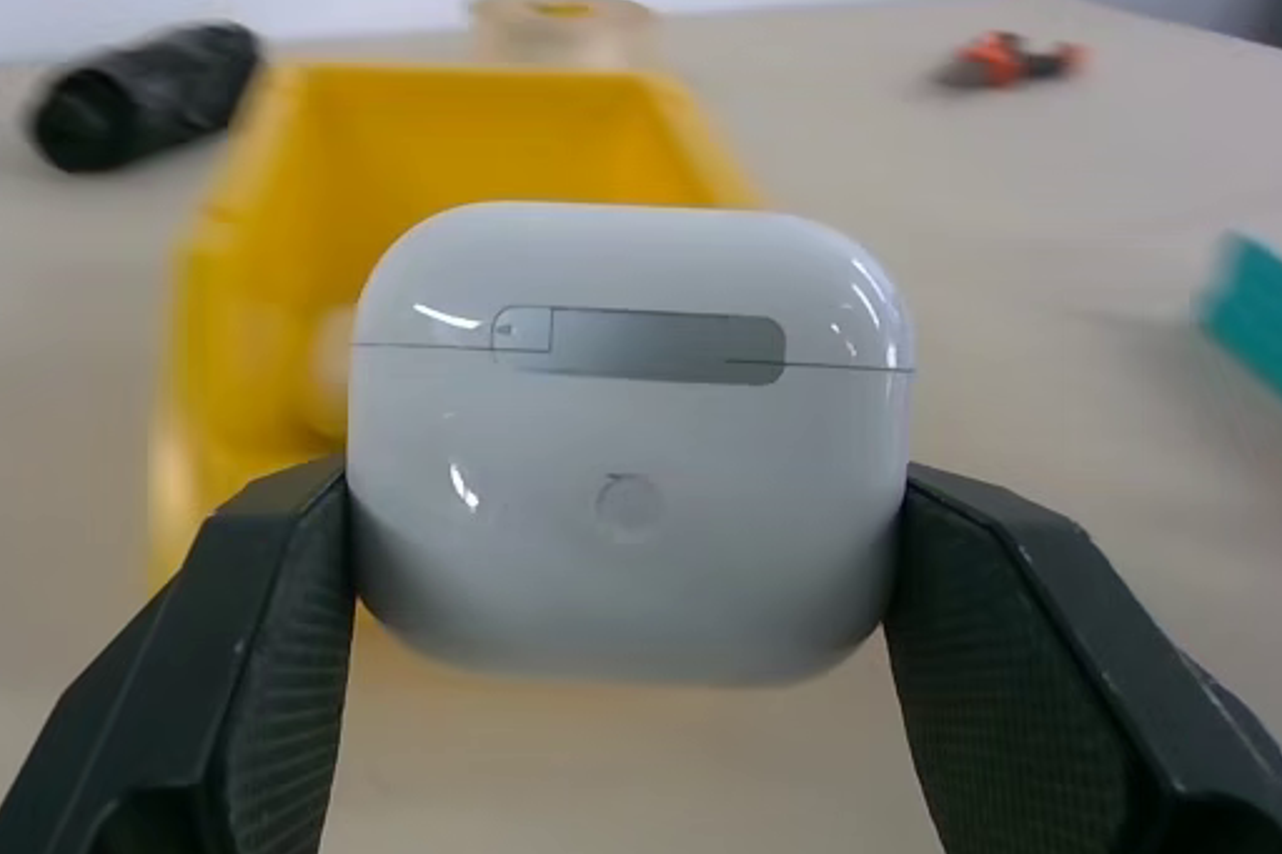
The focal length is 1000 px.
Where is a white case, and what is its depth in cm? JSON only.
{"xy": [629, 416], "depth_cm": 8.7}
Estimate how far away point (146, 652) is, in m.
0.07
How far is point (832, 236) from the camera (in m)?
0.09
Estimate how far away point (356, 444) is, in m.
0.09
